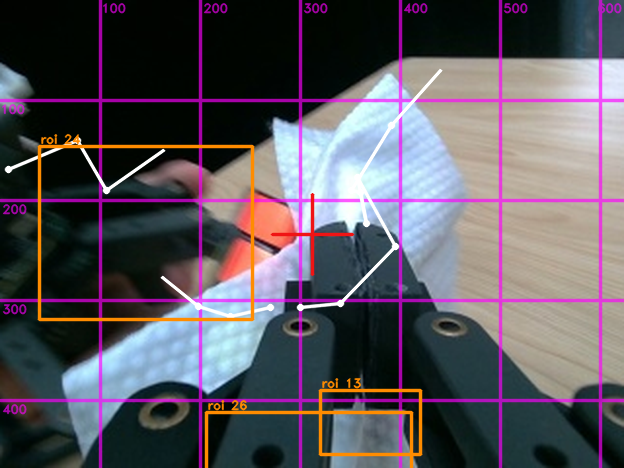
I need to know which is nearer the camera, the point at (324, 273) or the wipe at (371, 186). The point at (324, 273).
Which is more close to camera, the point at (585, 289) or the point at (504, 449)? The point at (504, 449).
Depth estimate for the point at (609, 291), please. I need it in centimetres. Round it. About 23cm.
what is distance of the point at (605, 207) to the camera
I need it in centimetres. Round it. About 27cm.
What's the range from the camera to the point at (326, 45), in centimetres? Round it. About 111cm.
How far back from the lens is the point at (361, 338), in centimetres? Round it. About 8cm.
